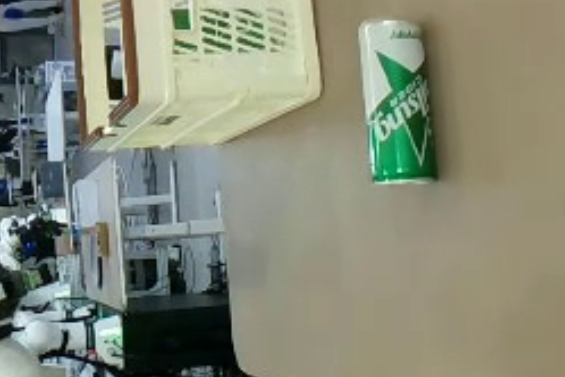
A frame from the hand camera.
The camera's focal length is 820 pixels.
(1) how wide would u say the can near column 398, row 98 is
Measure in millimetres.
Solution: 53 millimetres
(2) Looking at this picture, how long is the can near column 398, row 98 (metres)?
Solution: 0.13 metres
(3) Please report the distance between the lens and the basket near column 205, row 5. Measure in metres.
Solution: 0.80 metres
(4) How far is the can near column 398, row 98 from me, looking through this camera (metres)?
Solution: 0.62 metres
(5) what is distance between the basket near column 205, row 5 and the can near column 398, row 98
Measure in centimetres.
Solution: 26 centimetres
